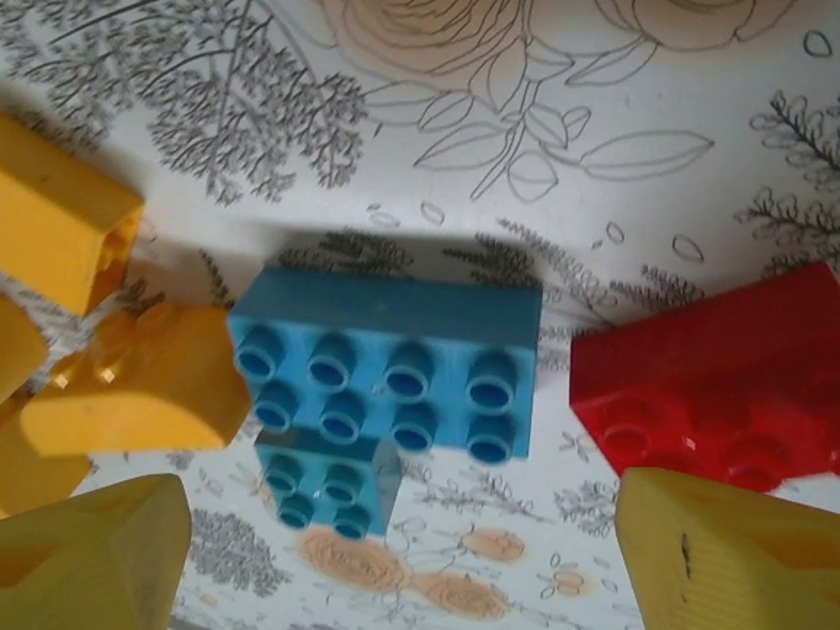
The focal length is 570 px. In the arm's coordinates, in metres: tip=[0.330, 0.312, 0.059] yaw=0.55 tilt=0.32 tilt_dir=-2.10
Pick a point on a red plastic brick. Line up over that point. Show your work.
Red plastic brick: pixel (719, 370)
Going straight down, the gripper lands at: (436, 391)
Error right in the picture: about 0.049 m
Error up in the picture: about 0.015 m
Picture right, in the arm's axes = (cos(yaw), sin(yaw)) = (cos(0.55), sin(0.55)) = (0.853, 0.523)
Picture up, in the arm's axes = (-sin(yaw), cos(yaw)) = (-0.523, 0.853)
Move = error right * picture right + error up * picture up = 0.049 * (0.853, 0.523) + 0.015 * (-0.523, 0.853) = (0.034, 0.038) m
Goal = tip + move = (0.330, 0.312) + (0.034, 0.038) = (0.364, 0.350) m
Length of the move = sqrt(0.034^2 + 0.038^2) = 0.051 m
Lined up before moving (within 0.02 m)? 0.051 >= 0.02, so no
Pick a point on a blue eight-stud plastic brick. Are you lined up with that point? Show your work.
Blue eight-stud plastic brick: pixel (385, 370)
Going straight down, the gripper lands at: (436, 391)
Error right in the picture: about -0.011 m
Error up in the picture: about 0.003 m
Picture right, in the arm's axes = (cos(yaw), sin(yaw)) = (cos(0.55), sin(0.55)) = (0.853, 0.523)
Picture up, in the arm's axes = (-sin(yaw), cos(yaw)) = (-0.523, 0.853)
Move = error right * picture right + error up * picture up = -0.011 * (0.853, 0.523) + 0.003 * (-0.523, 0.853) = (-0.011, -0.003) m
Goal = tip + move = (0.330, 0.312) + (-0.011, -0.003) = (0.319, 0.309) m
Length of the move = sqrt((-0.011)^2 + (-0.003)^2) = 0.011 m
Lined up (within 0.02 m)? 0.011 < 0.02, so yes
